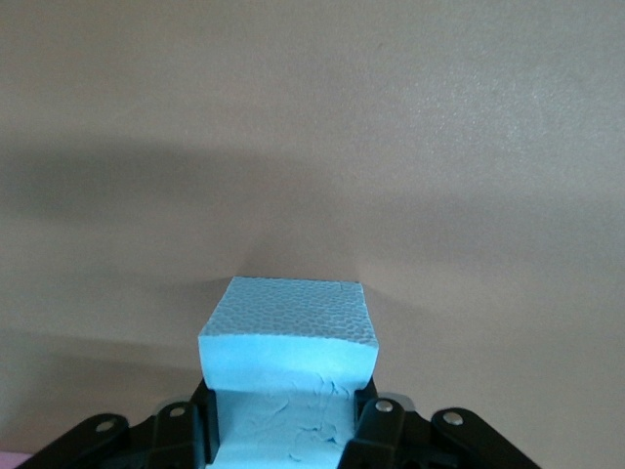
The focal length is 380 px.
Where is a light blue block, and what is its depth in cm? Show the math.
Pixel: (289, 346)
Edges: (203, 373), (372, 371)
Apparent span = √((372 - 203)² + (373 - 371)²) = 169 px
True span ≈ 5.5 cm
Depth = focal length · true span / apparent span = 380 · 5.5 / 169 = 12.4 cm
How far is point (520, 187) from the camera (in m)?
0.167
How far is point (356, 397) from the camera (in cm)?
12.4
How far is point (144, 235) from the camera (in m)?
0.173
